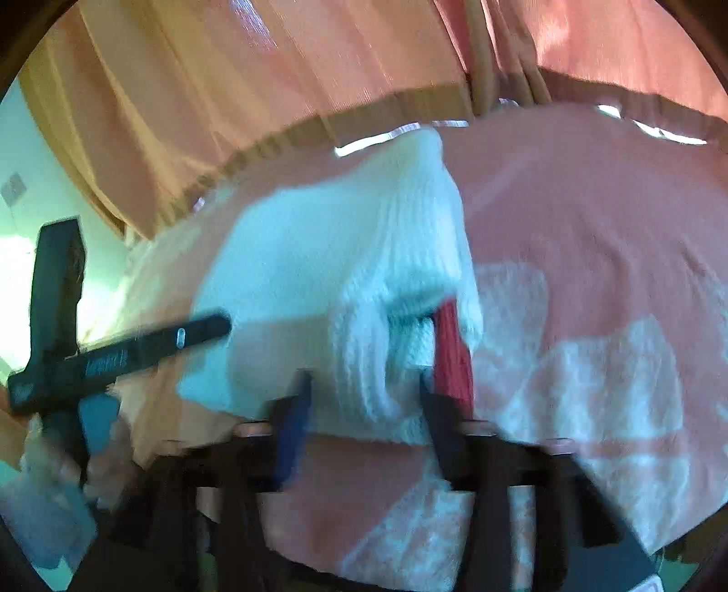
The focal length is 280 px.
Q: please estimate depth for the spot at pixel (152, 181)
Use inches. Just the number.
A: 20.9
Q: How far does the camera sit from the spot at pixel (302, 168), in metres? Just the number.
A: 0.489
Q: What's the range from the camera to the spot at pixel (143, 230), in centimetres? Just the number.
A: 59.8
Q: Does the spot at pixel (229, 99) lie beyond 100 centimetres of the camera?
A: No
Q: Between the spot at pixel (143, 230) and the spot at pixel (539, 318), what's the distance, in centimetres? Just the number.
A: 88.8
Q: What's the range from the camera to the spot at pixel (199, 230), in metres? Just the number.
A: 0.506
